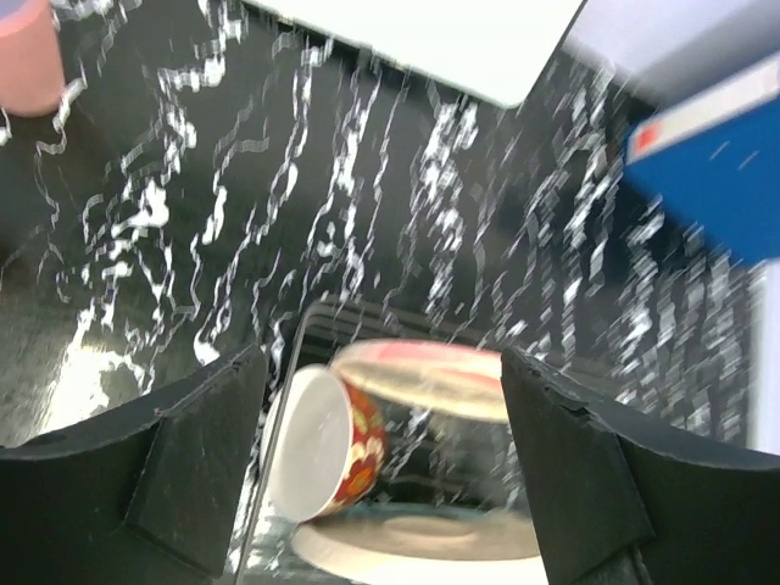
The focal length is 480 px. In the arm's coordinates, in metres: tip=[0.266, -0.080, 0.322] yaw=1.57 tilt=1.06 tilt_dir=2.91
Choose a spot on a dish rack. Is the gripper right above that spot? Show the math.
Dish rack: at (334, 323)
Going straight down, the gripper lands at: (253, 364)
Gap right in the image ≈ 0.075 m
Gap up in the image ≈ 0.042 m
Image right, in the arm's axes = (cos(yaw), sin(yaw)) = (cos(1.57), sin(1.57)) = (0.001, 1.000)
Image up, in the arm's axes = (-sin(yaw), cos(yaw)) = (-1.000, 0.001)
Move = gap right × image right + gap up × image up = 0.075 × (0.001, 1.000) + 0.042 × (-1.000, 0.001) = (-0.042, 0.075) m
Target = tip + move = (0.266, -0.080) + (-0.042, 0.075) = (0.224, -0.005) m
Length of the move = √((-0.042)² + 0.075²) = 0.086 m
Lined up (within 0.02 m)? 0.086 ≥ 0.02, so no
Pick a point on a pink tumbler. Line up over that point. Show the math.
Pink tumbler: at (31, 61)
Going straight down, the gripper lands at: (253, 364)
Gap right in the image ≈ -0.174 m
Gap up in the image ≈ 0.207 m
Image right, in the arm's axes = (cos(yaw), sin(yaw)) = (cos(1.57), sin(1.57)) = (0.001, 1.000)
Image up, in the arm's axes = (-sin(yaw), cos(yaw)) = (-1.000, 0.001)
Move = gap right × image right + gap up × image up = -0.174 × (0.001, 1.000) + 0.207 × (-1.000, 0.001) = (-0.207, -0.174) m
Target = tip + move = (0.266, -0.080) + (-0.207, -0.174) = (0.059, -0.254) m
Length of the move = √((-0.207)² + (-0.174)²) = 0.270 m
Lined up before the move (within 0.02 m)? 0.270 ≥ 0.02, so no
